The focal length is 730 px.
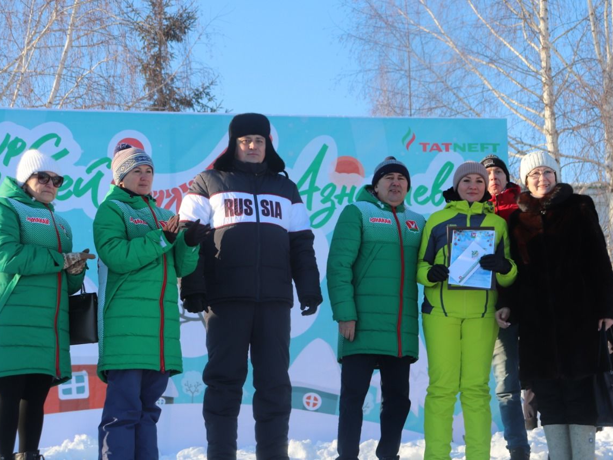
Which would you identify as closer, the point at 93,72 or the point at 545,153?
the point at 545,153

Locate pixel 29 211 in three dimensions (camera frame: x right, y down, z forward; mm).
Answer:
(-1398, -95, 3674)

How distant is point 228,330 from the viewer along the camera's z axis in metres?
3.54

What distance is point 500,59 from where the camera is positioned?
9.86 meters

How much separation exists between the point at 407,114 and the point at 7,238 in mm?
8080

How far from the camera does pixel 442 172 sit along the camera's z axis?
18.0 feet

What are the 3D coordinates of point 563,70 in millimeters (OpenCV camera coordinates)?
(3292, -2036, 9256)

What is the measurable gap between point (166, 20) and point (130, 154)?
1218 cm

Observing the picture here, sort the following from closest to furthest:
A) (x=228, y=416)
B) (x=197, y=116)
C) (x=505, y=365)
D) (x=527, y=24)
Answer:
(x=228, y=416) → (x=505, y=365) → (x=197, y=116) → (x=527, y=24)

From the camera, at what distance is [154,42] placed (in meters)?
14.2

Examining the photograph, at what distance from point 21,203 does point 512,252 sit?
102 inches

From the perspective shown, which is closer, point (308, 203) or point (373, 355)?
point (373, 355)

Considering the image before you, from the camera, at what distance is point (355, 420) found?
3834mm

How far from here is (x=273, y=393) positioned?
357 centimetres

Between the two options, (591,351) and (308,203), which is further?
(308,203)

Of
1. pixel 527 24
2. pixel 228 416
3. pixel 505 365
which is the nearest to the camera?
pixel 228 416

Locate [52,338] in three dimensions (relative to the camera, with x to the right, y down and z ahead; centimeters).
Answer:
(-124, 53, 356)

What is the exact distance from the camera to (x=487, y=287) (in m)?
3.70

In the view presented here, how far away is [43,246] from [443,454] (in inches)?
89.5

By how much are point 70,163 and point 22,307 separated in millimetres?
1960

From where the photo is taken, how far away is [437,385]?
3.71 meters

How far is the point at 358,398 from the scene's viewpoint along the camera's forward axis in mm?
3865

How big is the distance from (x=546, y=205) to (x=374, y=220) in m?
0.92
